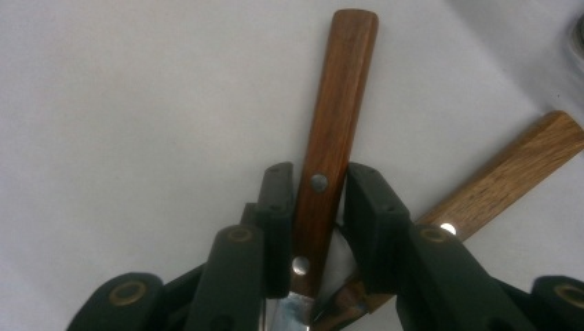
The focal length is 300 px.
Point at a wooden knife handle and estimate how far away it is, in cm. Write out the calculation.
Pixel: (334, 116)
Edge pixels: (307, 147), (348, 156)
Apparent size = √((348 - 307)² + (156 - 147)²) = 42 px
Real size ≈ 1.2 cm
Distance from the camera = focal length · real size / apparent size = 300 · 1.2 / 42 = 8.6 cm
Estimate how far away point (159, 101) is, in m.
0.11
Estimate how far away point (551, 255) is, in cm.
11.3
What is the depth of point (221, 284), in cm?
5.2
